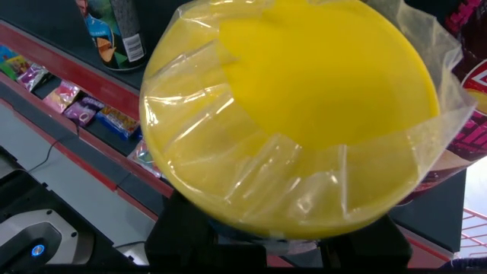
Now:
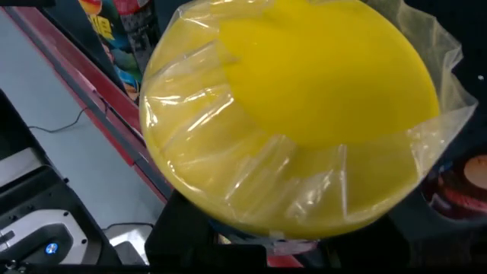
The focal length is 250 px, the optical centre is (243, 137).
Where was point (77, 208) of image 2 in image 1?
[62, 207]
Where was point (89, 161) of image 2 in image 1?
[67, 196]
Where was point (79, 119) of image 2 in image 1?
[50, 156]
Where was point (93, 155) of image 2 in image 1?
[72, 188]
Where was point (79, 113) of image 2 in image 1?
[49, 149]
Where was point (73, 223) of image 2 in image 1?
[59, 219]
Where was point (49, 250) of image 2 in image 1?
[35, 253]
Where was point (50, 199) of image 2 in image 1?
[29, 203]
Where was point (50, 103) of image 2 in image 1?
[15, 145]
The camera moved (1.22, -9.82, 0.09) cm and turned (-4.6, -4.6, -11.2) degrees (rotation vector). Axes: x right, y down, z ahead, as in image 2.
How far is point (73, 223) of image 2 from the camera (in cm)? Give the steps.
Same point in image 1: (59, 219)
Lens distortion: small
With the camera's turn undone = (59, 219) rotated by (4.6, 4.6, 11.2) degrees = (81, 161)
Shift in y = 161 - 223 = -62 px
Pixels from centre = 161 - 137 = 24 px
Depth = (focal length · move down - pixels from centre · move ahead) / shift = (250 · (-9.82) - 24 · 0.09) / (-62) = (-2455 - 2.16) / (-62) = -2457.16 / (-62) = 39.6 cm
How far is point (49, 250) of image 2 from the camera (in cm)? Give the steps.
Same point in image 1: (35, 253)
Lens distortion: small
With the camera's turn undone = (35, 253) rotated by (4.6, 4.6, 11.2) degrees = (57, 187)
Shift in y = 187 - 250 = -63 px
Pixels from centre = 187 - 137 = 50 px
Depth = (focal length · move down - pixels from centre · move ahead) / shift = (250 · (-9.82) - 50 · 0.09) / (-63) = (-2455 - 4.5) / (-63) = -2459.5 / (-63) = 39.0 cm
